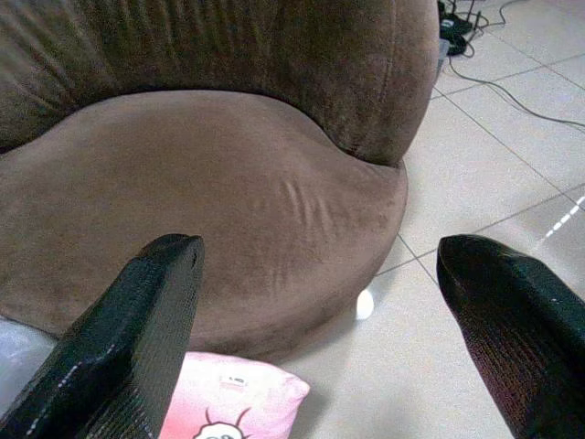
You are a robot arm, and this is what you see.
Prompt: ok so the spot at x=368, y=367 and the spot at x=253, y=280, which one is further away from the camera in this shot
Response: The spot at x=368, y=367

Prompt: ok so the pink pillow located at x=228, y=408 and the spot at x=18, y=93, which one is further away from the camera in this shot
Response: The spot at x=18, y=93

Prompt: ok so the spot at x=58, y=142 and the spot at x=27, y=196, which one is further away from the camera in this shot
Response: The spot at x=58, y=142

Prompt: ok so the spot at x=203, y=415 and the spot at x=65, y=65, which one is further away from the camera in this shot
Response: The spot at x=65, y=65

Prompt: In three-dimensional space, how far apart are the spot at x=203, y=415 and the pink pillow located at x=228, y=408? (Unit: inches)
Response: 1.3 in

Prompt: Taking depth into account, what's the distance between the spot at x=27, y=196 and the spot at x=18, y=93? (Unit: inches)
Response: 8.2 in

